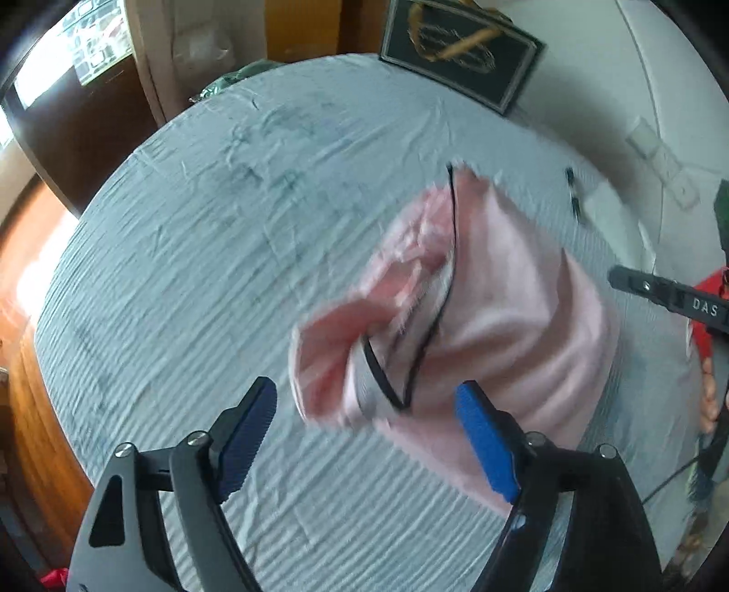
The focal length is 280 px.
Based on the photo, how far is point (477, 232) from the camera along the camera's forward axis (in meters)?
0.20

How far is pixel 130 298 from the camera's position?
0.17m

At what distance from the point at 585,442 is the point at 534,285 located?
0.16 metres

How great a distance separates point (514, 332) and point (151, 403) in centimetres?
26.7

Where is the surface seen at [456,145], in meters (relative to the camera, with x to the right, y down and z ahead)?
(0.108, -0.196, 0.293)

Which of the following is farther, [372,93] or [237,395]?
[372,93]

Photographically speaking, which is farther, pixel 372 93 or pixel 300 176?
pixel 372 93

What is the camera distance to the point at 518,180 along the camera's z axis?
0.29 m

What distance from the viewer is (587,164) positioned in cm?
36.8

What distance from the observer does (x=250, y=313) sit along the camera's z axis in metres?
0.18

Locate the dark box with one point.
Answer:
[460,50]

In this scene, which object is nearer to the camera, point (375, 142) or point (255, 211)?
point (255, 211)

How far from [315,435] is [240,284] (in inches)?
4.59

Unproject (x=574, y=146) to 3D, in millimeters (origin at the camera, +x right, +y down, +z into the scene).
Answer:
(498, -386, 459)

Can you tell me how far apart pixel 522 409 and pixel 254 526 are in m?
0.20

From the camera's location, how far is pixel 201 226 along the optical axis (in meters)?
0.20

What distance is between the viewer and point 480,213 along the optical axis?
0.21 metres

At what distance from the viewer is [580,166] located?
0.35m
